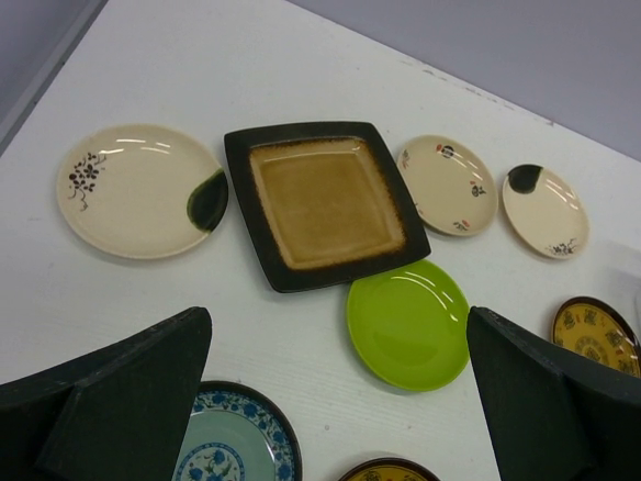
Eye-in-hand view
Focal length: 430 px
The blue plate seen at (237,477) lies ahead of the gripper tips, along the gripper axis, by 0.008 m.
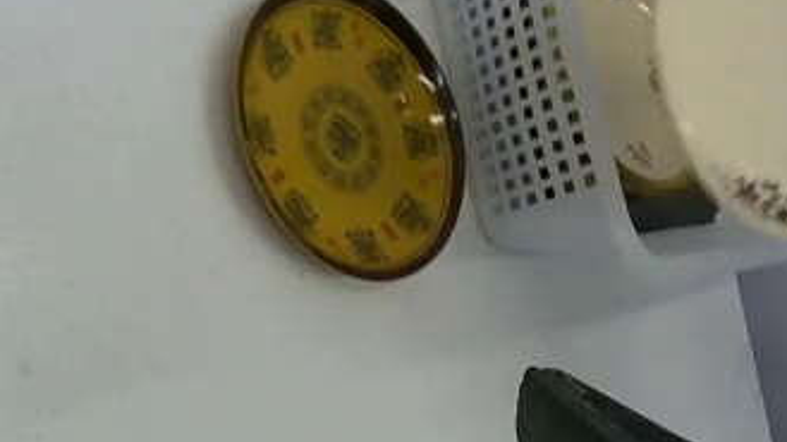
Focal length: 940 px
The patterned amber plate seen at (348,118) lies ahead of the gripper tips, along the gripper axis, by 0.272 m.
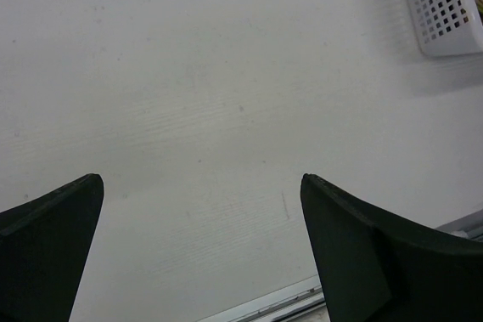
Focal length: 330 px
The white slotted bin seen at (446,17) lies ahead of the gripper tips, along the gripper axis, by 0.283 m.
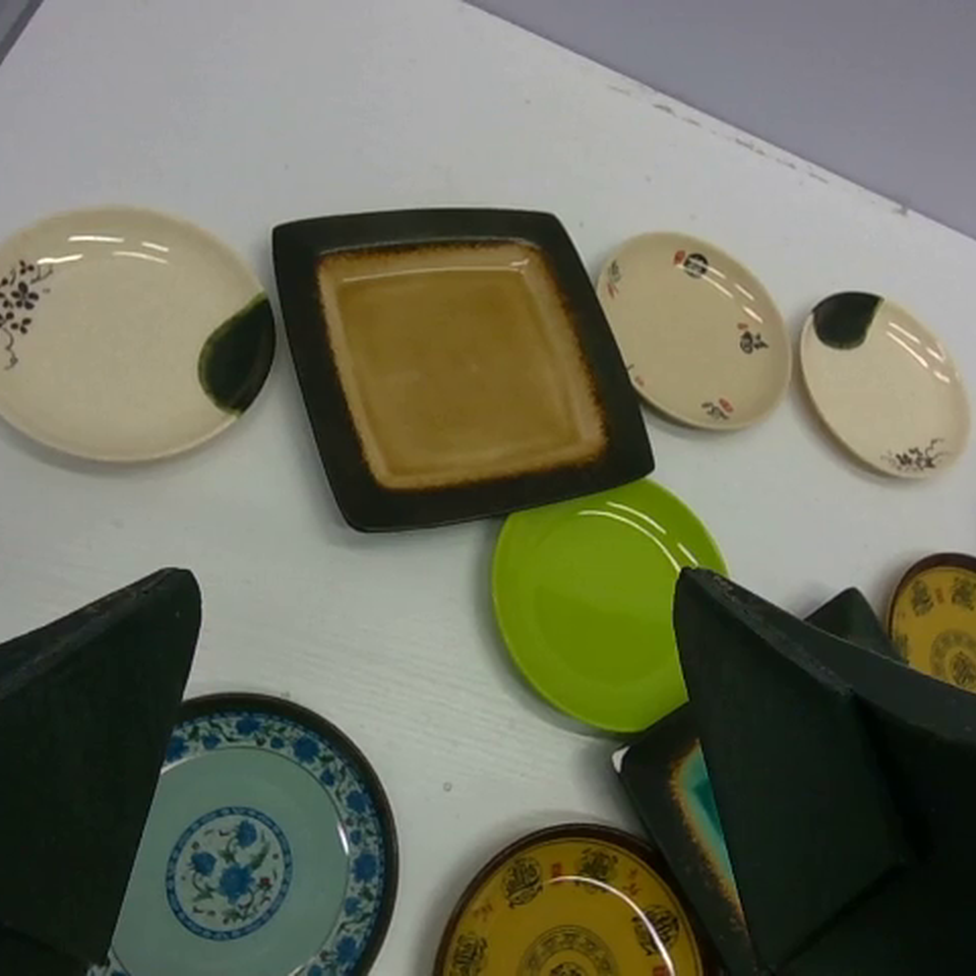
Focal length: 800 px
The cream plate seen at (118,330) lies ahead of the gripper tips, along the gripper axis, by 0.248 m.
